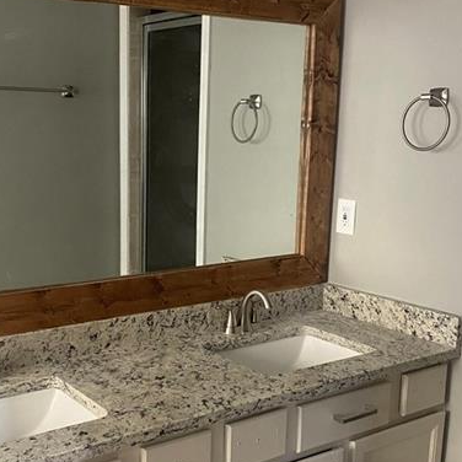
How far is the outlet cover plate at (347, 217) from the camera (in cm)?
255.5
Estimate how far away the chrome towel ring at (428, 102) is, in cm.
220.5
